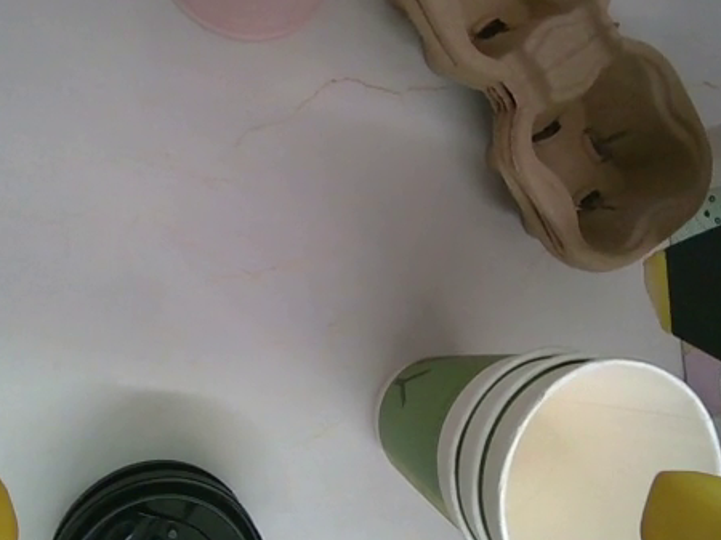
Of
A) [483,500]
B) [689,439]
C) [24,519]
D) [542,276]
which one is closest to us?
[483,500]

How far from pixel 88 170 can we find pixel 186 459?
0.145m

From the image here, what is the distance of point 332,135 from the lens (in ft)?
1.088

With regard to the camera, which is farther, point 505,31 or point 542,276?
point 542,276

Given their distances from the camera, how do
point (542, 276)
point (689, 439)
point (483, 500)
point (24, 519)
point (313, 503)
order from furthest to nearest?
1. point (542, 276)
2. point (313, 503)
3. point (24, 519)
4. point (689, 439)
5. point (483, 500)

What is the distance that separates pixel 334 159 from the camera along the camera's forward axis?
13.05 inches

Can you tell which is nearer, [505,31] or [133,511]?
[133,511]

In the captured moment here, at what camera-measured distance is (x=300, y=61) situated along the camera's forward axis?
1.074ft

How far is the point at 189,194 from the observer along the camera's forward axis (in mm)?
305

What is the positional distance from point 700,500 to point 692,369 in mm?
349

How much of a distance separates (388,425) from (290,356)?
0.195ft

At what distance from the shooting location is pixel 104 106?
11.52 inches

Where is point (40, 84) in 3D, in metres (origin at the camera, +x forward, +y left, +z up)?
(0.283, 0.149, 0.087)

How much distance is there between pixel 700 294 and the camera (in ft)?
0.805

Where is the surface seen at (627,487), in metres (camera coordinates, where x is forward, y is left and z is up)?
(0.253, -0.104, -0.085)

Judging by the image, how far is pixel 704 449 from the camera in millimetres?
226

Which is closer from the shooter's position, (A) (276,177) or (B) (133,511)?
(B) (133,511)

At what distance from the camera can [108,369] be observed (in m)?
0.288

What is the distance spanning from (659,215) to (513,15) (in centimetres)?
12.9

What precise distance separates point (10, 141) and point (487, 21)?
0.245 meters

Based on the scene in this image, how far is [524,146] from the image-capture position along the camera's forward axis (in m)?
0.302

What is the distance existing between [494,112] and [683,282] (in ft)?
0.399

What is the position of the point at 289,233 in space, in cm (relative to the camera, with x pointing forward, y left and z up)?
(32.1, 3.7, 1.9)
